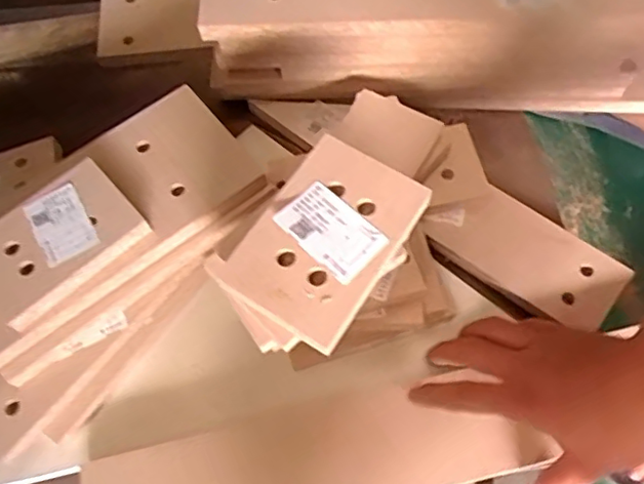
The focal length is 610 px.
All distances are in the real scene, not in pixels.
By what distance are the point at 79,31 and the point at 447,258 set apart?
48.1cm

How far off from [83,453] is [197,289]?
15.5 centimetres

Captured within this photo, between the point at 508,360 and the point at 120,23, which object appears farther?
the point at 120,23

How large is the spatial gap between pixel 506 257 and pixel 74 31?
1.729 feet

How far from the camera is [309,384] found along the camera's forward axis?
1.631 ft

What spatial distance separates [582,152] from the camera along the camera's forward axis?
926mm

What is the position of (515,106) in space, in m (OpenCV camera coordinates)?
(0.192, -0.135, 0.609)

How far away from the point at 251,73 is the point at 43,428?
1.132 ft

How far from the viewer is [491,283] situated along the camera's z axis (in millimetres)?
530

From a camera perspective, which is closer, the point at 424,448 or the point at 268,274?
the point at 268,274

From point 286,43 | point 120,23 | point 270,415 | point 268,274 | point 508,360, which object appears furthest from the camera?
point 120,23

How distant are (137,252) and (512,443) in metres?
0.312

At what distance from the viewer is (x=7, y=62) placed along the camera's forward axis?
681 mm

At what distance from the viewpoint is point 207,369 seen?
51.2 cm

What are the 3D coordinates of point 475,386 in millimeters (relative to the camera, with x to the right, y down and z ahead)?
(106, 100, 426)

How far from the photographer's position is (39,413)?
0.464 m

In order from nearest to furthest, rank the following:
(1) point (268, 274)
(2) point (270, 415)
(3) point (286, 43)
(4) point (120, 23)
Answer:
1. (1) point (268, 274)
2. (2) point (270, 415)
3. (3) point (286, 43)
4. (4) point (120, 23)

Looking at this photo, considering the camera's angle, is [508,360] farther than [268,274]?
Yes

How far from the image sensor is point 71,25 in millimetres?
690

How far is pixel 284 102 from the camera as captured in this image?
1.970ft

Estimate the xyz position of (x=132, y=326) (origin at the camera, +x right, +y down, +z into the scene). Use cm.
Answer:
(-15.1, 6.8, 49.1)

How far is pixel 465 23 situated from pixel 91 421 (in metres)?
0.444

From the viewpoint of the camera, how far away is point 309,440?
46.4 cm
